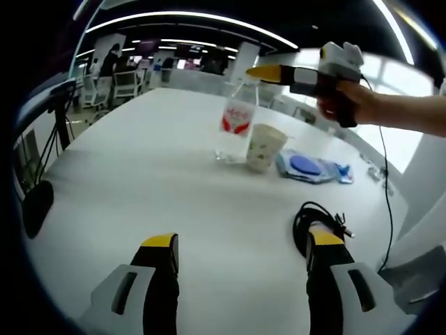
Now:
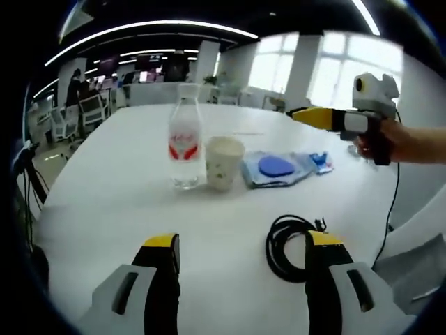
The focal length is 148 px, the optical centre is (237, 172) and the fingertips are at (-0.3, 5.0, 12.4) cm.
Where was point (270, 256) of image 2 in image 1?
[296, 234]
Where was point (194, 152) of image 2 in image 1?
[244, 129]
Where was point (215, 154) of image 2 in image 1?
[264, 136]
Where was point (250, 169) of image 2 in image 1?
[285, 161]
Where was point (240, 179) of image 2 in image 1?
[273, 167]
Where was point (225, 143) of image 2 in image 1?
[272, 130]
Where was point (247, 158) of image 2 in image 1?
[282, 152]
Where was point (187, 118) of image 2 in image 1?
[246, 98]
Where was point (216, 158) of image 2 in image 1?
[263, 139]
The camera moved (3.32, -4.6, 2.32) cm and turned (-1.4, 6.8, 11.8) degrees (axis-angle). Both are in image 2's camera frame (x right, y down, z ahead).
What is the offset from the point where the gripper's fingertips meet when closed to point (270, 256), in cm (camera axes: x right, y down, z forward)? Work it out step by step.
Match in image 1: (296, 234)
Lens distortion: too large to triangulate
Depth by eye ≈ 17.2 cm
Right of the camera ≈ 4.4 cm
Down from the camera ≈ 11.2 cm
From the fingertips = (right, down, depth) - fingertips = (4.4, 11.2, 17.2) - (-0.3, 5.0, 12.4) = (4.7, 6.2, 4.8) cm
If I closed now, would that point be between the fingertips? no
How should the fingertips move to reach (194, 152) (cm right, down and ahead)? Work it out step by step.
Match in image 1: (244, 129)
Lens distortion: small
Corrected for the turn = (244, 129) rotated by (1.4, -6.8, -11.8) degrees = (217, 126)
Parallax in y = 126 - 152 = -26 px
Pixels from centre = 126 - 172 = -46 px
Depth = (focal length · move down - pixels from centre · move ahead) / parallax = (148 · (-4.6) - (-46) · 2.32) / (-26) = (-680.8 - (-106.72)) / (-26) = -574.08 / (-26) = 22.1 cm
Right of the camera ≈ -6.7 cm
Down from the camera ≈ -3.1 cm
From the fingertips = (right, down, depth) - fingertips = (-6.7, -3.1, 22.1) - (-0.3, 5.0, 12.4) = (-6.4, -8.1, 9.7) cm
If I closed now, would that point be between the fingertips? no
